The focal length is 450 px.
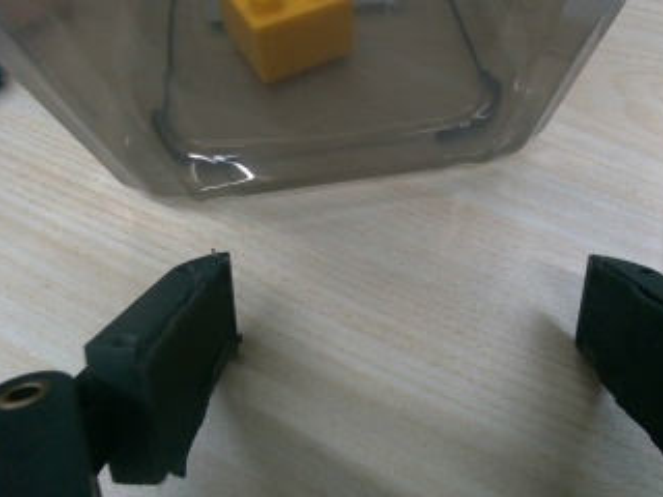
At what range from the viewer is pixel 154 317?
68mm

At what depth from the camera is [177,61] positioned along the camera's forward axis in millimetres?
146

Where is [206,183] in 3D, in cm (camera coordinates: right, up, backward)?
(-3.3, 1.8, -12.4)

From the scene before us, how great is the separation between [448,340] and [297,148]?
0.068 metres

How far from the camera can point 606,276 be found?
3.02 inches

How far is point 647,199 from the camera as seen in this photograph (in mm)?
116

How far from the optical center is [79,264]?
0.387ft

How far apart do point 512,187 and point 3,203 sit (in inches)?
5.47

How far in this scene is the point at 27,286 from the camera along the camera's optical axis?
0.380ft

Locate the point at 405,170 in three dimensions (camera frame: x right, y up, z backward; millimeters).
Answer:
(21, 22, -125)

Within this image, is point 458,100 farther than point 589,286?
Yes

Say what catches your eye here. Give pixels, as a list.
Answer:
- clear plastic bin (344,133)

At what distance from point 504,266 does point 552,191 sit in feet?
0.093

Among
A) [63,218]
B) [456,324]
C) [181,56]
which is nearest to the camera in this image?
[456,324]

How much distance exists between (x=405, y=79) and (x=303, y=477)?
11.5cm

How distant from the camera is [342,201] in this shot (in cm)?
12.2

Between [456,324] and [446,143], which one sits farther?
[446,143]

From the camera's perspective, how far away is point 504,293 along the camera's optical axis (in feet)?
0.349
